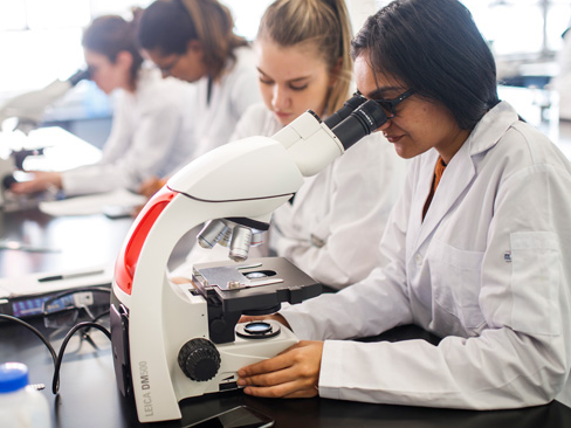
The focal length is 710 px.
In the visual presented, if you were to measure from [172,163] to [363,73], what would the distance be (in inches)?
82.6

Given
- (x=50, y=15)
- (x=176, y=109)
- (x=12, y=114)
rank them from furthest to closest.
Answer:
(x=50, y=15) > (x=176, y=109) > (x=12, y=114)

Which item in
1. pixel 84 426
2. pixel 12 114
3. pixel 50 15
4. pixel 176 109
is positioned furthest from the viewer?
pixel 50 15

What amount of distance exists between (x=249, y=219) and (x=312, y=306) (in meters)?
0.34

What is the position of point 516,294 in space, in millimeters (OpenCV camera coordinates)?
(347, 120, 1063)

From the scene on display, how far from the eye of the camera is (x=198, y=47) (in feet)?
8.71

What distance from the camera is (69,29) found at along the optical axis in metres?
5.98

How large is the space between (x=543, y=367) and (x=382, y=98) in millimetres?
498

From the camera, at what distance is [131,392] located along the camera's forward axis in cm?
108

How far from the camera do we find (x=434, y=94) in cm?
118

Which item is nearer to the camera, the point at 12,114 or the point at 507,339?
the point at 507,339

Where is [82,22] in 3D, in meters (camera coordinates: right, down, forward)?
(-1.71, -1.61, 5.98)

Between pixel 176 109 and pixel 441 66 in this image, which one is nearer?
pixel 441 66

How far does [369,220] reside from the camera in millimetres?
1715

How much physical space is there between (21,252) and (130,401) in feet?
3.58

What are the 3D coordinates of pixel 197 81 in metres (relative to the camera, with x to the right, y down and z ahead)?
(-0.35, -0.53, 2.80)

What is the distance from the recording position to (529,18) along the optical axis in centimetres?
891

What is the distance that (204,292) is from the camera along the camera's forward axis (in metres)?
1.10

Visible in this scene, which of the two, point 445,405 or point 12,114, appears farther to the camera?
point 12,114

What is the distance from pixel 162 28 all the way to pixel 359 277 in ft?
4.52

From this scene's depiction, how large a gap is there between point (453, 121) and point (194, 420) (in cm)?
66

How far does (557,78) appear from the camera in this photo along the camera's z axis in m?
6.12

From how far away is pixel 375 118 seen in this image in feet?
3.63
